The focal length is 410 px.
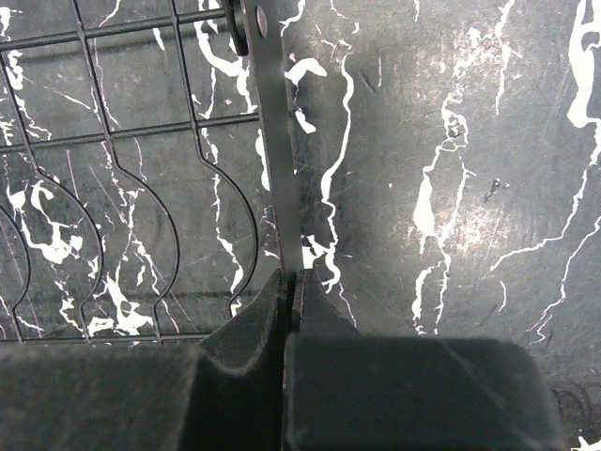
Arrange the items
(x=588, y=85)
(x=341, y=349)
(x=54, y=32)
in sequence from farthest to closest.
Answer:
1. (x=54, y=32)
2. (x=588, y=85)
3. (x=341, y=349)

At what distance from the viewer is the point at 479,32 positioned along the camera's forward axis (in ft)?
0.498

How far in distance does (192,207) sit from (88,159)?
0.053 m

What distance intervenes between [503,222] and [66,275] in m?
0.215

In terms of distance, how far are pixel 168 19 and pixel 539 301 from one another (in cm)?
20.2

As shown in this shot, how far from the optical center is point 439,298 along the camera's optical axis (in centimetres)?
18.9

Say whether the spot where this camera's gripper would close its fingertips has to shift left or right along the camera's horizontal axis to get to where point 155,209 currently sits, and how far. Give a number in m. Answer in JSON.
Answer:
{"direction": "left", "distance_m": 0.066}

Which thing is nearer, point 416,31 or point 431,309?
point 416,31

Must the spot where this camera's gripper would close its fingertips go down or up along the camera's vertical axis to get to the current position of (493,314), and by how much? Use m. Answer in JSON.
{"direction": "down", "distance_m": 0.023}

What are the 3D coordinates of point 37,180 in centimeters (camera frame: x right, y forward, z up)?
(-12.6, 19.8, 2.1)

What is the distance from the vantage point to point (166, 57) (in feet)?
0.562

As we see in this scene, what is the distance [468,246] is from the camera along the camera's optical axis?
0.179 m

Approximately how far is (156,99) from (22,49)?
0.062m

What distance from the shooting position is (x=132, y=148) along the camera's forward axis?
18.6cm

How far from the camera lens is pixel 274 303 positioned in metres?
0.104

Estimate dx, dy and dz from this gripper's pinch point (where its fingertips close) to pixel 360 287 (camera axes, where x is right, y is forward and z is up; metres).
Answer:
(0.031, 0.043, -0.011)

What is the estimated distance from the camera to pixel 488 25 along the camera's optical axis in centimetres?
15.1

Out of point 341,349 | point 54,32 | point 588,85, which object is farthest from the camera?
point 54,32

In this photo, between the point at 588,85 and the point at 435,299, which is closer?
the point at 588,85

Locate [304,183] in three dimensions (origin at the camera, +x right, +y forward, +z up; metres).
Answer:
(0.002, 0.180, 0.018)

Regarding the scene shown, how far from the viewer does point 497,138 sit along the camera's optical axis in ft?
0.535

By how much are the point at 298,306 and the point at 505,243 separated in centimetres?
11.8

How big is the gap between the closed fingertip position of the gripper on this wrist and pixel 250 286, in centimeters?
5.7

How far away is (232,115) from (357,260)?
0.085 meters

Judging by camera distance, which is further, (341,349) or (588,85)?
(588,85)

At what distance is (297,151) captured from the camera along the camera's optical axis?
17.6 cm

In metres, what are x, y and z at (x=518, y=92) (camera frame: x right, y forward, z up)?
(0.086, 0.156, 0.052)
